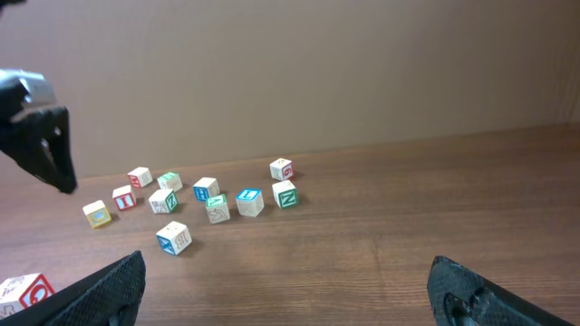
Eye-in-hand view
Which way in the image would the pale wooden letter cube at 174,236 need to slide to cover the green-lettered cube at 285,189, right or left? Answer in JSON.
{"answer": "right"}
If a robot sorting these two by position mixed up its rule and ordered them right-to-left instead of left-to-right, which comes first, the green-lettered cube at 285,189 or the pale wooden letter cube at 174,236? Answer in JSON.
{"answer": "the green-lettered cube"}
